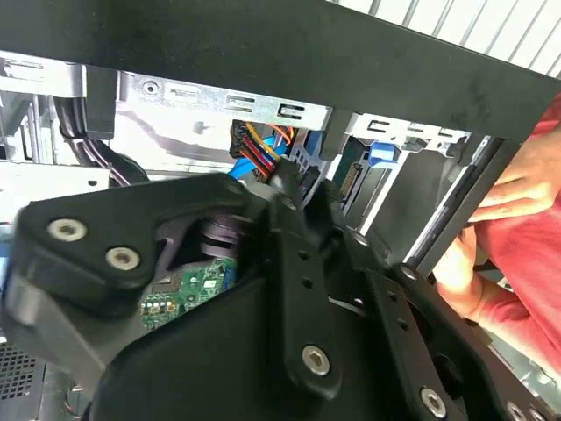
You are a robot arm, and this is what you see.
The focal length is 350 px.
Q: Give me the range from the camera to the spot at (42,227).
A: 65 mm
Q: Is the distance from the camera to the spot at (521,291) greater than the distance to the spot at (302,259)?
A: yes
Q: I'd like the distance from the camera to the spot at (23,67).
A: 103 mm
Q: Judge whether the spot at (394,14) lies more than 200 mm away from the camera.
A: yes
